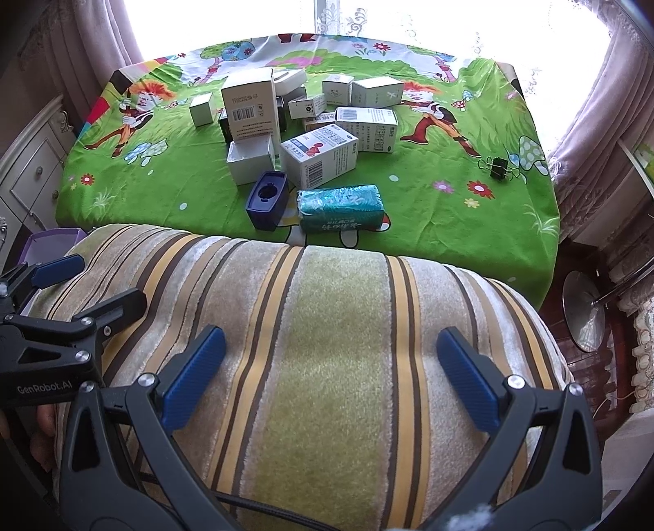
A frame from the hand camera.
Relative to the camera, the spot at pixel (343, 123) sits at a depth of 245 mm.
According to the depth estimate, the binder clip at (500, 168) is 249 mm from the camera.
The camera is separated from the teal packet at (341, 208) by 195 mm.
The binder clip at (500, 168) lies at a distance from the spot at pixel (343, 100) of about 241 mm.
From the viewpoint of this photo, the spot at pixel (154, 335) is 107 mm away.
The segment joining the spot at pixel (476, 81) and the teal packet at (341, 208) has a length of 452 mm.
